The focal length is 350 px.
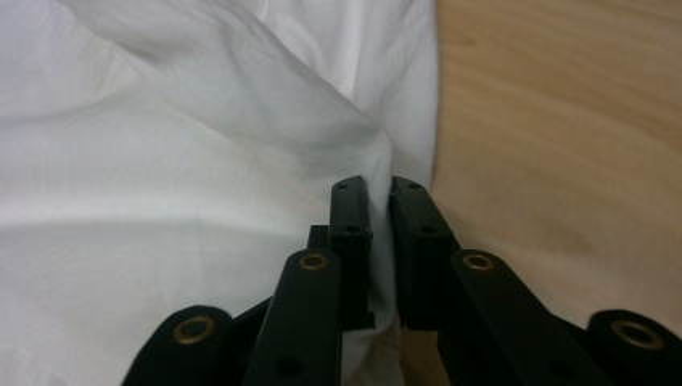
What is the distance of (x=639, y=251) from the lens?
0.341ft

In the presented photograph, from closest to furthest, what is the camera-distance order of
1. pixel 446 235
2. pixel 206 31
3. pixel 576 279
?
1. pixel 446 235
2. pixel 576 279
3. pixel 206 31

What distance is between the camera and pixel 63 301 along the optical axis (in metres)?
0.096

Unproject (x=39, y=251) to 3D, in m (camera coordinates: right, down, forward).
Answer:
(-0.092, 0.018, 0.106)

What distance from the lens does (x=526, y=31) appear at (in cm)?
14.9

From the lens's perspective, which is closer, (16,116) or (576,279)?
(576,279)

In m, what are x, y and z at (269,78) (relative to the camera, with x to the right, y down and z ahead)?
(-0.028, -0.045, 0.137)

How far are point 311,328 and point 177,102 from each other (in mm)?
123

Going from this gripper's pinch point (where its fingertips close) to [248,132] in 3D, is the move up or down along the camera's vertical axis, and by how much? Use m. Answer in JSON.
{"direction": "up", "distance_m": 0.028}

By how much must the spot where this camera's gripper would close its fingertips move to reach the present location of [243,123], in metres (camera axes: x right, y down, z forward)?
(-0.044, -0.032, 0.015)

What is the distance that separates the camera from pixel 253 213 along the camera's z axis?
10.6 centimetres

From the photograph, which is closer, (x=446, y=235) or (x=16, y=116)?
(x=446, y=235)

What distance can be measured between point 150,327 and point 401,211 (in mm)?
73

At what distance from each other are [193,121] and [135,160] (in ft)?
0.084

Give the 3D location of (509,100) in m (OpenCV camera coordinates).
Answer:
(0.065, -0.035, 0.134)

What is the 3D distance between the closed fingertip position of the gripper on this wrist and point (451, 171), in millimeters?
35

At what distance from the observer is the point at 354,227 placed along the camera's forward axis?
0.253ft

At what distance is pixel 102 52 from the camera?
6.62 inches

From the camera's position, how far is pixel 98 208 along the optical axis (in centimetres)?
11.6

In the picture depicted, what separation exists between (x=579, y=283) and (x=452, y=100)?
0.076m

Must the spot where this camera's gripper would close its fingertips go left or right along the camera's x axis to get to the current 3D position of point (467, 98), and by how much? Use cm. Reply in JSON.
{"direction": "right", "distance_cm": 4.1}

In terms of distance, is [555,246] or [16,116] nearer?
[555,246]

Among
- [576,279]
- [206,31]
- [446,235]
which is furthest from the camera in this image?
[206,31]

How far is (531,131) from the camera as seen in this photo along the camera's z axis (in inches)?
4.98

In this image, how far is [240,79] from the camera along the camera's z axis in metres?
0.140

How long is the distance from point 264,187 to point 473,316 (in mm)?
74

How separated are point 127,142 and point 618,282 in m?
0.172
